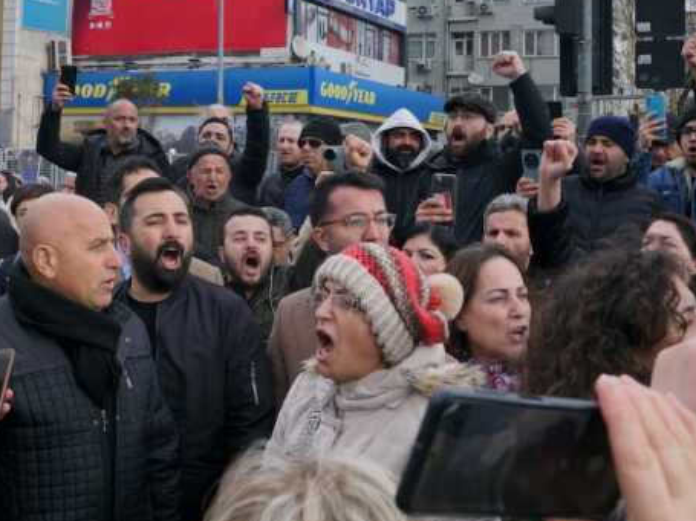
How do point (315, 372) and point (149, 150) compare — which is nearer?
point (315, 372)

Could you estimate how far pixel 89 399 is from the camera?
10.9 ft

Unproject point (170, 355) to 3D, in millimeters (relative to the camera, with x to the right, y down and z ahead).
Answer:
(-641, 343, 3984)

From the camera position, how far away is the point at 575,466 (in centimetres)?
104

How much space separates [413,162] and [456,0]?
55.4 metres

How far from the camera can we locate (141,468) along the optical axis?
3.48m

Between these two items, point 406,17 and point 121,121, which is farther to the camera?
point 406,17

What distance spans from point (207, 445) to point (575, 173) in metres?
3.17

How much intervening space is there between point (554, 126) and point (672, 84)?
6.65ft

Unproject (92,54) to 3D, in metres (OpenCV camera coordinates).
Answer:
(-10.94, -8.86, 47.16)

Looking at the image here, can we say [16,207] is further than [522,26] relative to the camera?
No

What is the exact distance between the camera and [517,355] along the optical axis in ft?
12.2

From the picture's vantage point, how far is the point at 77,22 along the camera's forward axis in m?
47.2

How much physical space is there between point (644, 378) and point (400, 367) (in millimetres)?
778

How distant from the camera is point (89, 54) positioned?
47.2m

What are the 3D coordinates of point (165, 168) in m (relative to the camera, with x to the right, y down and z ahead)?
(-1.21, -0.61, 7.29)

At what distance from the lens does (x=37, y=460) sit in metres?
3.23

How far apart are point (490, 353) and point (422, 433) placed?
2818mm

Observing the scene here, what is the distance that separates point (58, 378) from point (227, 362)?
0.87m

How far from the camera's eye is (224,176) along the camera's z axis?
6.15m

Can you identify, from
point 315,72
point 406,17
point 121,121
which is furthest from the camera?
point 406,17

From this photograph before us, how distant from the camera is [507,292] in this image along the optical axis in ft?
12.4

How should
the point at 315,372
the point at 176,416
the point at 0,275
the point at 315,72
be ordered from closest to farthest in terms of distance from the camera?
the point at 315,372, the point at 176,416, the point at 0,275, the point at 315,72
